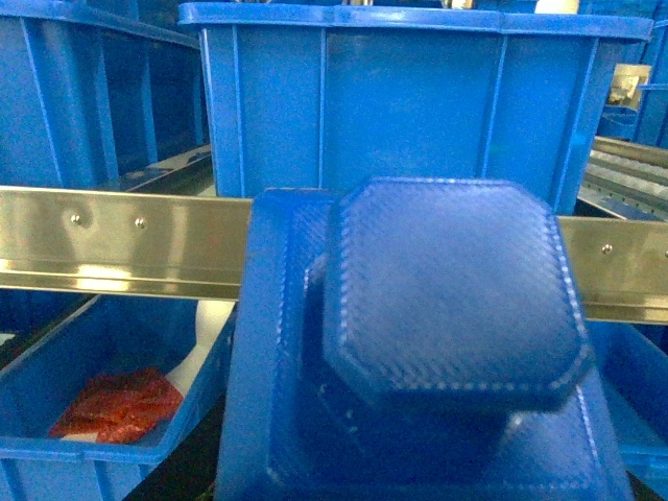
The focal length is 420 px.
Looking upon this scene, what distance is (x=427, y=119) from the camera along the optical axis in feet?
1.089

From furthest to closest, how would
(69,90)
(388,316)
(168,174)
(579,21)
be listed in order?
(168,174) → (69,90) → (579,21) → (388,316)

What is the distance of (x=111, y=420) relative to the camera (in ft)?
2.561

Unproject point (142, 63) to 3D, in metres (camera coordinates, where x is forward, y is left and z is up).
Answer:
(0.450, 0.216, 0.213)

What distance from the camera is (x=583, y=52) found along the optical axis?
313 mm

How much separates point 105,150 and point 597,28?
0.420 m

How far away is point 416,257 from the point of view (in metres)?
0.064

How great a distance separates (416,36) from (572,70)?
123 mm

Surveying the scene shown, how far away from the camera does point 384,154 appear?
13.50 inches

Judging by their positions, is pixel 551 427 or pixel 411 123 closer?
pixel 551 427

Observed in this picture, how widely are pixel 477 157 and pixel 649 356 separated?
2.700 feet

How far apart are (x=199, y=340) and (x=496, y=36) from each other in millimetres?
916

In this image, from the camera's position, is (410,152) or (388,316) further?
(410,152)

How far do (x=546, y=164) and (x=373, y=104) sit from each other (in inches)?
6.02

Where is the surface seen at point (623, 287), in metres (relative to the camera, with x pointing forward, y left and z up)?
(0.349, -0.233, -0.022)

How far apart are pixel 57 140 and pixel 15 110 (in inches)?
1.64

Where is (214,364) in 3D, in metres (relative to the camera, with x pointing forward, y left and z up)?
(0.780, 0.239, -0.192)

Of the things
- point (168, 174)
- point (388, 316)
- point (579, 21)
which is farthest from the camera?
point (168, 174)

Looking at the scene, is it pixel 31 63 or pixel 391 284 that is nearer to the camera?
pixel 391 284

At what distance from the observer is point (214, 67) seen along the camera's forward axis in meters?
0.316

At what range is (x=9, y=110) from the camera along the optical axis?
35.1cm

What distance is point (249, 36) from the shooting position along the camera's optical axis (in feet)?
1.007

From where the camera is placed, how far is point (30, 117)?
35.2cm
